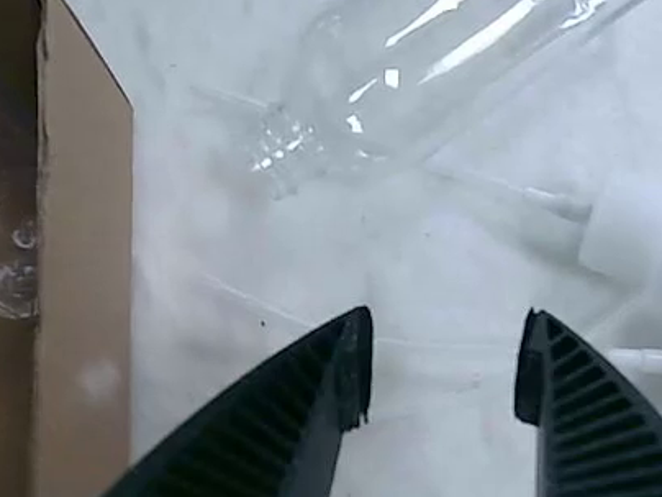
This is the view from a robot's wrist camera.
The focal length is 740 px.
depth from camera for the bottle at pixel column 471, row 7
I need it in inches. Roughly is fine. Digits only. 8
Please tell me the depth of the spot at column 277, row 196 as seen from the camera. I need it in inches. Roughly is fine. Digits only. 8
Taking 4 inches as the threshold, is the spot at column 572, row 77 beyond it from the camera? Yes
